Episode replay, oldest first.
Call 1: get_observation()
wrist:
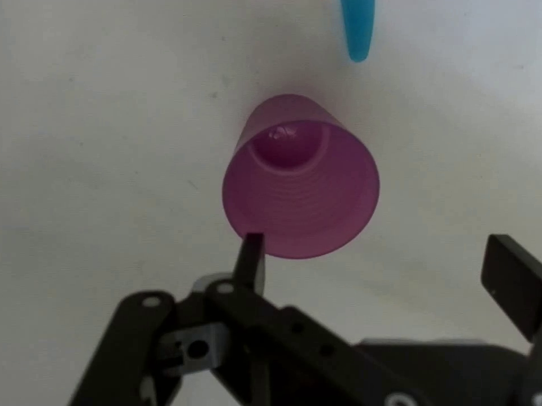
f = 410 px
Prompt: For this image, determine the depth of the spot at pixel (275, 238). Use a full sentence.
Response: The camera sees the spot at pixel (275, 238) at a depth of 22.1 centimeters.

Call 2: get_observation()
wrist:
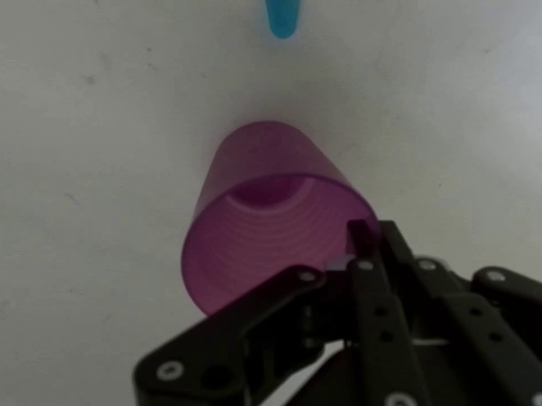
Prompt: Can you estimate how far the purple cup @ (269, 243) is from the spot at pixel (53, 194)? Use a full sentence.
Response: A straight line from the spot at pixel (53, 194) to the purple cup @ (269, 243) would be 11.4 centimeters long.

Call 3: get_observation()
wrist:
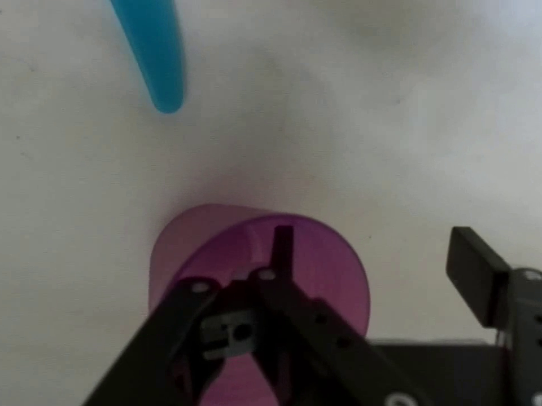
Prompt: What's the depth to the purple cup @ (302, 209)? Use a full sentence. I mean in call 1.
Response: The depth of the purple cup @ (302, 209) is 24.4 centimeters.

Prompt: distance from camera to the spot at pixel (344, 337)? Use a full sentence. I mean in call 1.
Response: In camera coordinates, the spot at pixel (344, 337) has a depth of 36.7 centimeters.

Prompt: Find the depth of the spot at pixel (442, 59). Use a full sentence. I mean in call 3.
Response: The spot at pixel (442, 59) has a depth from the camera of 19.1 centimeters.

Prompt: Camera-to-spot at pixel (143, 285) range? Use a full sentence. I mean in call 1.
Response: By my estimate, the spot at pixel (143, 285) is 33.4 centimeters from the camera.

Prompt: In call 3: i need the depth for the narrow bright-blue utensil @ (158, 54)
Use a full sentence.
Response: The image puts the narrow bright-blue utensil @ (158, 54) at a depth of 16.3 centimeters.

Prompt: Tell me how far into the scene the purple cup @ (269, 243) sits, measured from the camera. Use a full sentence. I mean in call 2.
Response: The purple cup @ (269, 243) lies at roughly 21.3 centimeters from the camera.

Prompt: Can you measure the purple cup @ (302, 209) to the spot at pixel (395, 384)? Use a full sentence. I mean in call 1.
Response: Between the purple cup @ (302, 209) and the spot at pixel (395, 384), the distance is 17.6 centimeters.

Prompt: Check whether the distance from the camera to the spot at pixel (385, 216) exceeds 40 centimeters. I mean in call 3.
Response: no

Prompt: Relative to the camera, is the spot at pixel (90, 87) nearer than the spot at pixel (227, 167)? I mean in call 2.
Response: no

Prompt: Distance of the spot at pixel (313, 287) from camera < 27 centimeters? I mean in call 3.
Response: yes

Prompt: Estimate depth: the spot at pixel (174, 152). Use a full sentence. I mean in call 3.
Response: The spot at pixel (174, 152) has a depth from the camera of 18.7 centimeters.

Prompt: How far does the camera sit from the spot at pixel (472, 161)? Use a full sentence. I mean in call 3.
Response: From the lens, the spot at pixel (472, 161) is about 22.4 centimeters away.

